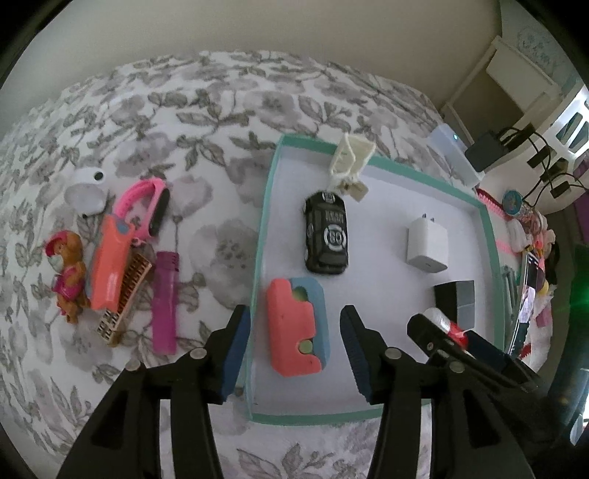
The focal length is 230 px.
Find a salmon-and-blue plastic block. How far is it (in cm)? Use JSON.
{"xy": [295, 321], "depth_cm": 15.0}
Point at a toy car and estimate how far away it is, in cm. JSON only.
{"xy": [324, 210], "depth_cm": 17.8}
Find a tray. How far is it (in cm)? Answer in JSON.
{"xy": [387, 290], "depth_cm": 19.3}
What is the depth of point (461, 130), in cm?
36.7
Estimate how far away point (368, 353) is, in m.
0.078
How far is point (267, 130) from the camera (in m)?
0.228
